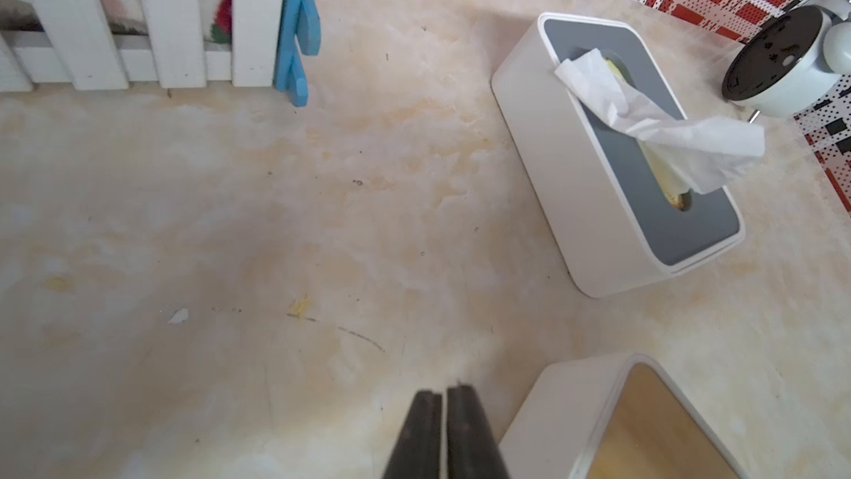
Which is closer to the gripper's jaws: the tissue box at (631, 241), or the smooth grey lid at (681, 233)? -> the tissue box
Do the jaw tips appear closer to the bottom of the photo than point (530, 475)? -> no
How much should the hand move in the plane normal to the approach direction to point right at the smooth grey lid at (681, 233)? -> 5.9 inches to the right / 1.6 inches down
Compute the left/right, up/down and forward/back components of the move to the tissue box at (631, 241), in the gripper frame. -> 4.3 inches to the right / 1.4 inches down / 4.9 inches forward
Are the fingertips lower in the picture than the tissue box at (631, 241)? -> yes
